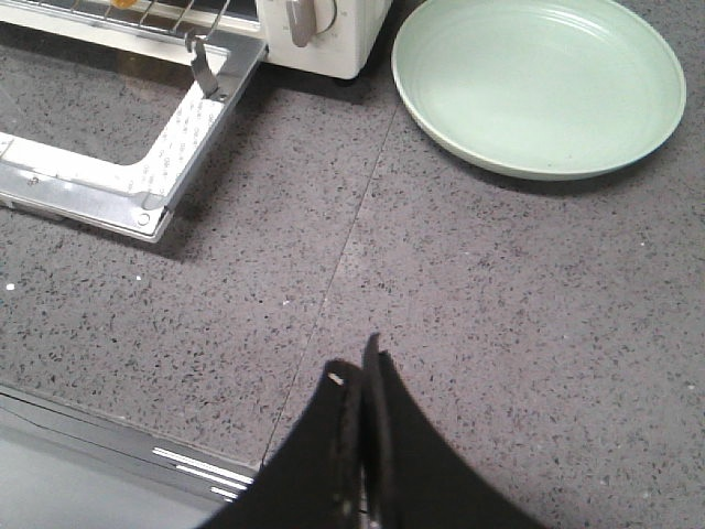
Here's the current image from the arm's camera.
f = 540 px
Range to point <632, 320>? about 30.5 centimetres
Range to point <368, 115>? about 38.9 centimetres
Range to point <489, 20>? about 42.5 centimetres
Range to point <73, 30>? about 37.8 centimetres
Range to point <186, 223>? about 34.0 centimetres
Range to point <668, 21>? about 44.6 centimetres
